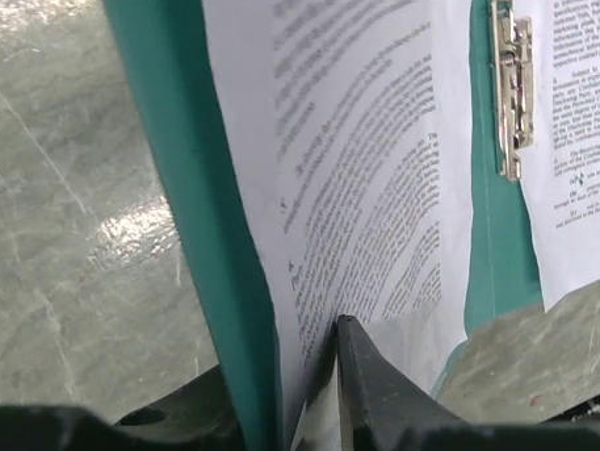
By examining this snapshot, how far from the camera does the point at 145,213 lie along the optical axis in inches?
10.28

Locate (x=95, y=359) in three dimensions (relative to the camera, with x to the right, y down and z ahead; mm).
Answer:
(-113, 75, 288)

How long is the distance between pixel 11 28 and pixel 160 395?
203 mm

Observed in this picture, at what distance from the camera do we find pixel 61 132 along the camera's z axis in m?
0.239

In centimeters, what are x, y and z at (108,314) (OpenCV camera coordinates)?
(-10.2, 4.8, 27.9)

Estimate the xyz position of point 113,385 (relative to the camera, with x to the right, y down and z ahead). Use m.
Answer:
(-0.107, 0.092, 0.297)

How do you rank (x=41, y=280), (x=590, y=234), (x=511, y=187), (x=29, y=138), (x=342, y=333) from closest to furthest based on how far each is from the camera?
(x=342, y=333) → (x=29, y=138) → (x=41, y=280) → (x=511, y=187) → (x=590, y=234)

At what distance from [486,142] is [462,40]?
2.32 inches

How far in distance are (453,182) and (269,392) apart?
0.713 ft

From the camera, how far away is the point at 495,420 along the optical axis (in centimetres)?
38.6

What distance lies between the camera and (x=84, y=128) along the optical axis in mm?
241

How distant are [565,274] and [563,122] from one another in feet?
0.356

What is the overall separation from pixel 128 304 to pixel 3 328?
2.43 inches

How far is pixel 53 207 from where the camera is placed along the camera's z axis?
251 millimetres

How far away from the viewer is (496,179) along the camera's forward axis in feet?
0.978

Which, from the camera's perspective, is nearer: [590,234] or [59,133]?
[59,133]

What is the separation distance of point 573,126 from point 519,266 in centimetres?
9.2

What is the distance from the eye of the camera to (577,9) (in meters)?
0.268

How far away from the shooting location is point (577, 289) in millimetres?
349

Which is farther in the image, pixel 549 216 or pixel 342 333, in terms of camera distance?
pixel 549 216

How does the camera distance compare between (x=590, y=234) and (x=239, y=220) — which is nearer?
(x=239, y=220)

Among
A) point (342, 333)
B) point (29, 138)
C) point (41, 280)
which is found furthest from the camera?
point (41, 280)

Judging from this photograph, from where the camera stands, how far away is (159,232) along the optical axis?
0.875ft
